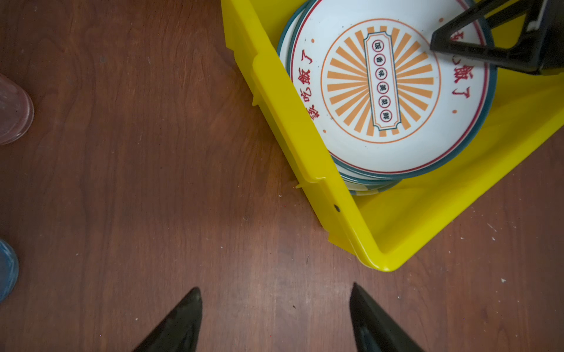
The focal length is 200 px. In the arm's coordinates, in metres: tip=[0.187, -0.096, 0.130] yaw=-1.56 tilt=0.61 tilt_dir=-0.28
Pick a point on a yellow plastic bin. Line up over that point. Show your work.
Yellow plastic bin: pixel (305, 146)
Spot straight below the gripper: (252, 247)
Error right in the image ~ 0.026 m
Error up in the image ~ 0.079 m
Image right, in the arm's axes = (cos(yaw), sin(yaw)) = (cos(-1.56), sin(-1.56)) = (0.011, -1.000)
Image up, in the arm's axes = (-sin(yaw), cos(yaw)) = (1.000, 0.011)
Move = error right * image right + error up * image up = 0.026 * (0.011, -1.000) + 0.079 * (1.000, 0.011) = (0.079, -0.025) m
Goal = tip + move = (0.187, -0.096) + (0.079, -0.025) = (0.266, -0.121) m
Length of the move = sqrt(0.079**2 + (-0.025)**2) = 0.083 m
Lined up before the move (within 0.02 m)? 0.083 >= 0.02, so no
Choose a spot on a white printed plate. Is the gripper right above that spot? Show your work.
White printed plate: pixel (391, 91)
Spot straight below the gripper: (252, 247)
Error right in the image ~ 0.137 m
Error up in the image ~ 0.152 m
Image right, in the arm's axes = (cos(yaw), sin(yaw)) = (cos(-1.56), sin(-1.56)) = (0.011, -1.000)
Image up, in the arm's axes = (-sin(yaw), cos(yaw)) = (1.000, 0.011)
Move = error right * image right + error up * image up = 0.137 * (0.011, -1.000) + 0.152 * (1.000, 0.011) = (0.154, -0.135) m
Goal = tip + move = (0.187, -0.096) + (0.154, -0.135) = (0.341, -0.231) m
Length of the move = sqrt(0.154**2 + (-0.135)**2) = 0.205 m
Lined up (within 0.02 m)? 0.205 >= 0.02, so no
